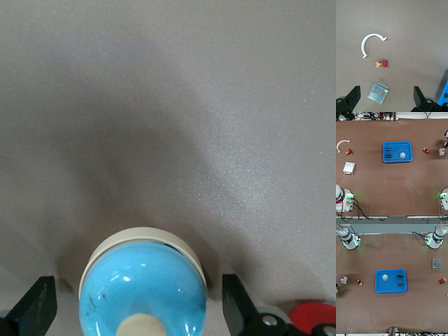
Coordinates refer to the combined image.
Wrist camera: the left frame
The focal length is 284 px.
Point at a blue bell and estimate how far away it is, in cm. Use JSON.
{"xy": [142, 293], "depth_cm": 11.2}
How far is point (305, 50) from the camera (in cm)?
13.2
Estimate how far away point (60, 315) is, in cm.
15.1
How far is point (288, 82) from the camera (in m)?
0.134
